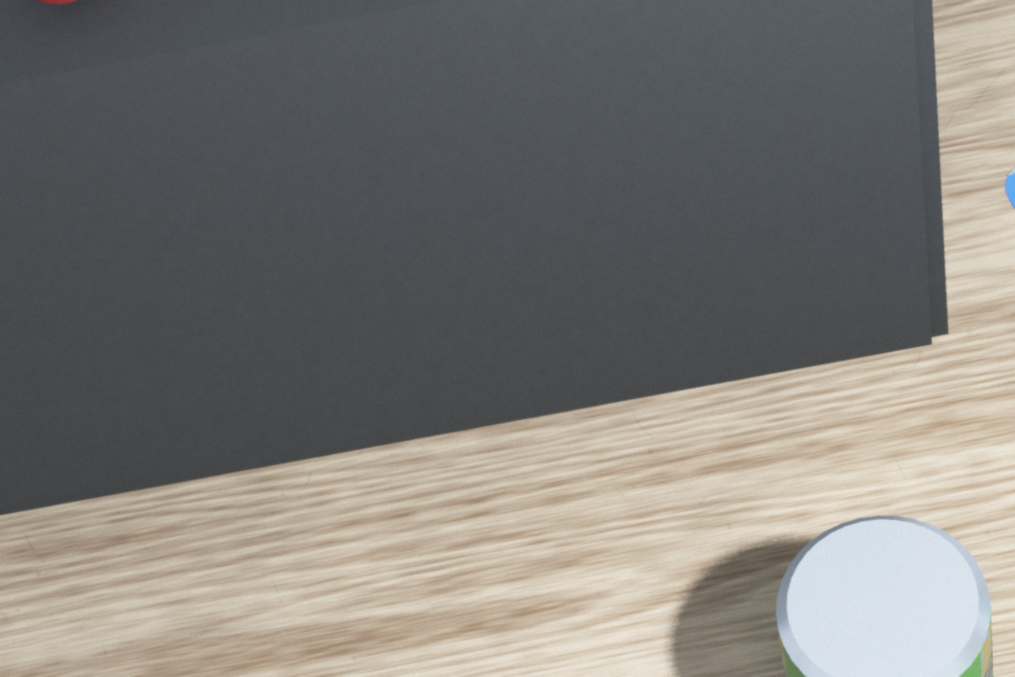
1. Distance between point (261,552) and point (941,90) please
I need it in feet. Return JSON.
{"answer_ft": 1}
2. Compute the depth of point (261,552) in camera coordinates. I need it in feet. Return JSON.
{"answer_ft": 4}
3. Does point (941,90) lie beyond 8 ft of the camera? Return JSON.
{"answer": false}
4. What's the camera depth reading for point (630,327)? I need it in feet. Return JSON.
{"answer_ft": 4}
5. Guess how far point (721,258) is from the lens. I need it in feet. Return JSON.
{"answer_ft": 4}
